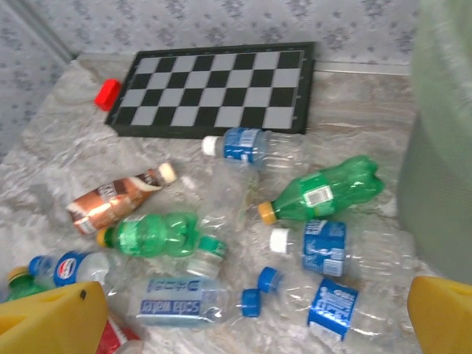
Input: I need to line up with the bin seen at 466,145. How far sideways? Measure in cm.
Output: 11.2 to the right
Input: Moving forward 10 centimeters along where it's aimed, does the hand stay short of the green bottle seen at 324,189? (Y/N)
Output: Y
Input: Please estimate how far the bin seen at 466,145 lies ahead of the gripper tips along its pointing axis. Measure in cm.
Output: 8.4
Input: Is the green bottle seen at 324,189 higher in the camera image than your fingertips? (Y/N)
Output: Y
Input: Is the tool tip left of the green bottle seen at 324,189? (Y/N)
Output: Y
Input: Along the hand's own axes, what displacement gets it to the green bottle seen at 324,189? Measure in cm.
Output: 8.6 to the right, 10.2 down and 26.6 forward
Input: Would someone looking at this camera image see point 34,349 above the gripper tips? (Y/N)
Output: N
